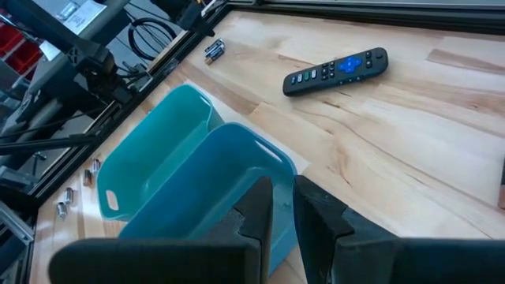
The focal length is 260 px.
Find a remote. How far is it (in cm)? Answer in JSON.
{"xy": [358, 67], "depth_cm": 32.0}
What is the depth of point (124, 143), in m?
0.412
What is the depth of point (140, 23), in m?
1.385
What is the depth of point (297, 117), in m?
0.354
